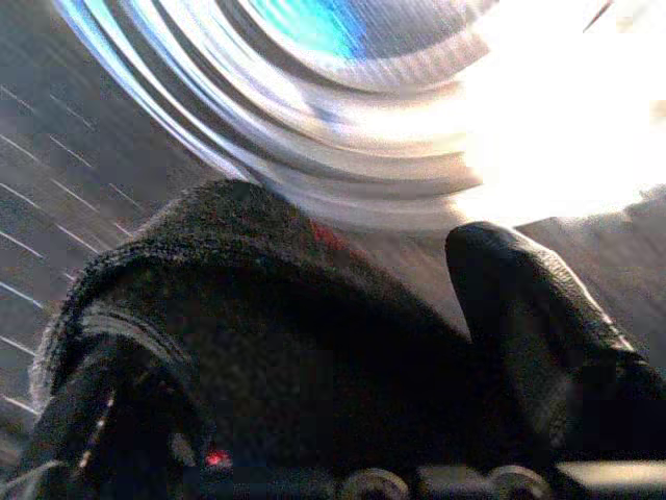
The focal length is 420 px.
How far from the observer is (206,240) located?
2.51 inches

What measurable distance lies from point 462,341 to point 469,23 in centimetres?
32.3

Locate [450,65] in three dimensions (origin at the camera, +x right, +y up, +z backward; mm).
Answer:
(97, 150, -349)

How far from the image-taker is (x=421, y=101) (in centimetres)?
36.7

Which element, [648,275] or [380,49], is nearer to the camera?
[648,275]

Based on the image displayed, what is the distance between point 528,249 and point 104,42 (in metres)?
0.424

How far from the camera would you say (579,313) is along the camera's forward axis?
61mm

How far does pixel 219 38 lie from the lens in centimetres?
39.7

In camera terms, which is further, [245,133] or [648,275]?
[245,133]

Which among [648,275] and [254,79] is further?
[254,79]

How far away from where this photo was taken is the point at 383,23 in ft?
1.186

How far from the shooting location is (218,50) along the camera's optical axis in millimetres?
399

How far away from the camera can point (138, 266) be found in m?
0.061

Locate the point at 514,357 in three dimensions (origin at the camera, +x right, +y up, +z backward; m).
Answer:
(0.031, -0.019, -0.072)

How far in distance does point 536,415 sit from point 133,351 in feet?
0.199

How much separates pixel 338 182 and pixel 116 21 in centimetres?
24.6

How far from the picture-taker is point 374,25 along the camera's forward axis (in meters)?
0.364

